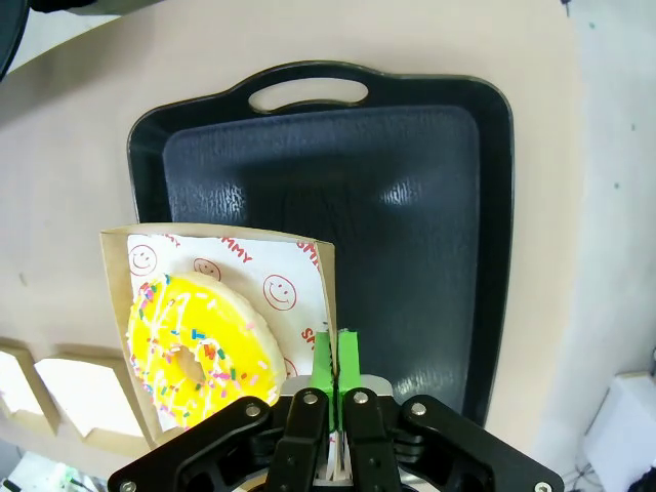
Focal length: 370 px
Of the point at (x=607, y=241) and the point at (x=453, y=161), the camera is farther from the point at (x=607, y=241).
The 3D distance between the point at (x=242, y=101) and the point at (x=455, y=97) comes to 6 inches.
The range from the camera to the point at (x=200, y=91) is 10 inches.
The point at (x=563, y=378) is more remote from the camera than the point at (x=26, y=319) by 39 inches.
